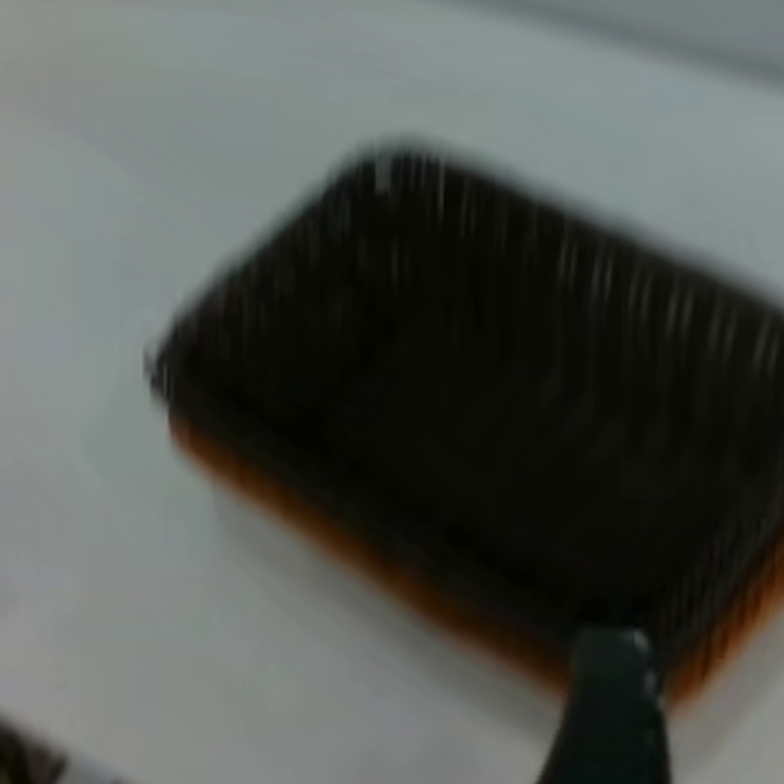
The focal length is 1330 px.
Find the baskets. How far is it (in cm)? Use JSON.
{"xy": [517, 453], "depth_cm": 69.5}
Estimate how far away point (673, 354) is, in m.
0.647
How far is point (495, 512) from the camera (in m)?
0.677
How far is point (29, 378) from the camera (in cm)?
79.0
